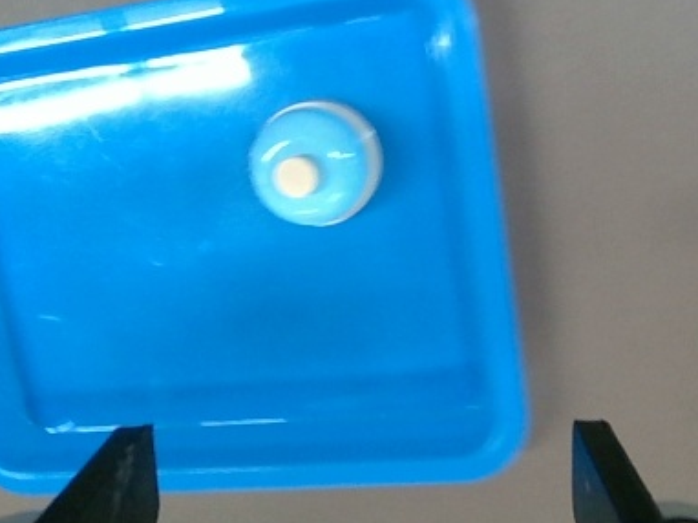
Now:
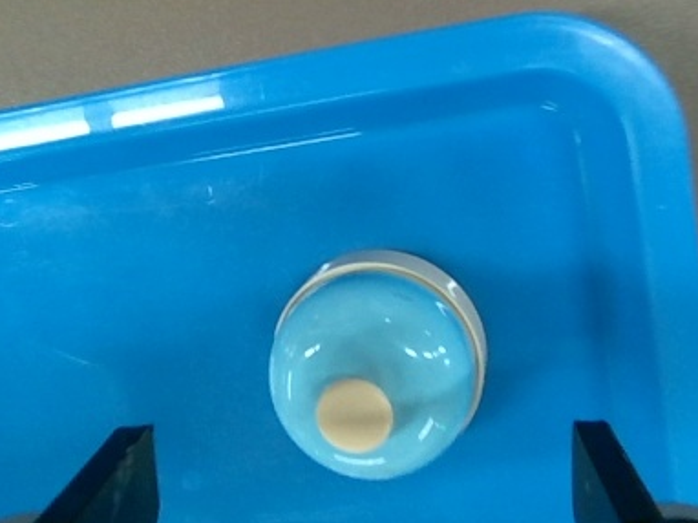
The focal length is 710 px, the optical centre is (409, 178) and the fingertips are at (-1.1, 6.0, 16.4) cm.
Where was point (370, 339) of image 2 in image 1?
[306, 139]
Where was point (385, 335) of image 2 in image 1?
[315, 140]
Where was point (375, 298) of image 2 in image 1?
[311, 121]
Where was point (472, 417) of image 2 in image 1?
[371, 196]
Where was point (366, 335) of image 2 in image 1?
[304, 140]
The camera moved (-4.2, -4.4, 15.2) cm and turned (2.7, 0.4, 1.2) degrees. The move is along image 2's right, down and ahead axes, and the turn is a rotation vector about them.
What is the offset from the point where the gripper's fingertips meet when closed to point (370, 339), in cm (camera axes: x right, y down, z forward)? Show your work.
In image 1: (306, 139)
Lens distortion: small
Corrected for the turn = (306, 139) rotated by (-2.7, -0.4, -1.2) degrees = (301, 175)
Shift in y = 175 - 339 = -164 px
Pixels from centre = 175 - 178 = -3 px
Depth = (focal length · move down - pixels from centre · move ahead) / shift = (710 · (-4.4) - (-3) · 15.2) / (-164) = (-3124 - (-45.6)) / (-164) = -3078.4 / (-164) = 18.8 cm
Right of the camera = (x - centre x) · depth / focal length = (370 - 409) · 18.8 / 710 = -1.0 cm
Down from the camera = (y - centre y) · depth / focal length = (339 - 178) · 18.8 / 710 = 4.3 cm
Offset = (right, down, depth) - fingertips = (-1.0, 4.3, 18.8) - (-1.1, 6.0, 16.4) = (0.1, -1.7, 2.4) cm
Would closing now pinch that exact spot? no
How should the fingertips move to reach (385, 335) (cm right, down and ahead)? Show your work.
In image 1: (315, 140)
Lens distortion: small
Corrected for the turn = (315, 140) rotated by (-2.7, -0.4, -1.2) degrees = (310, 175)
Shift in y = 175 - 335 = -160 px
Pixels from centre = 175 - 178 = -3 px
Depth = (focal length · move down - pixels from centre · move ahead) / shift = (710 · (-4.4) - (-3) · 15.2) / (-160) = (-3124 - (-45.6)) / (-160) = -3078.4 / (-160) = 19.2 cm
Right of the camera = (x - centre x) · depth / focal length = (385 - 409) · 19.2 / 710 = -0.6 cm
Down from the camera = (y - centre y) · depth / focal length = (335 - 178) · 19.2 / 710 = 4.2 cm
Offset = (right, down, depth) - fingertips = (-0.6, 4.2, 19.2) - (-1.1, 6.0, 16.4) = (0.5, -1.8, 2.8) cm
Would closing now pinch that exact spot? no
